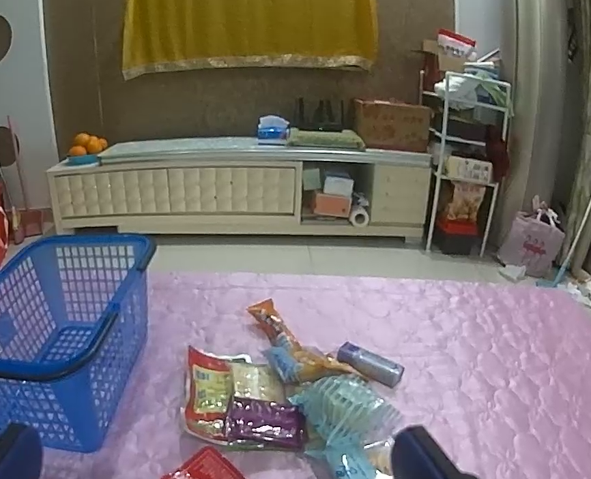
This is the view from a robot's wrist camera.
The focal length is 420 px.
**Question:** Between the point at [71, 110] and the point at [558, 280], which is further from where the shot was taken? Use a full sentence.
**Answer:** Of the point at [558, 280] and the point at [71, 110], the one farther from the camera is the point at [71, 110].

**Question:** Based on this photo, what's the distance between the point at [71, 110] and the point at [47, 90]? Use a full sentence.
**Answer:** The point at [71, 110] and the point at [47, 90] are 0.6 ft apart.

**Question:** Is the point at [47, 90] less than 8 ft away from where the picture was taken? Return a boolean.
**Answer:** True

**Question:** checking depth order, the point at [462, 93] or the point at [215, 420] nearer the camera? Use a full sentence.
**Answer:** Looking at the point at [462, 93] and the point at [215, 420], the camera sits closer to the point at [215, 420].

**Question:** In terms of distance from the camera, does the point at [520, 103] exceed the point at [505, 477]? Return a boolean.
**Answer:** True

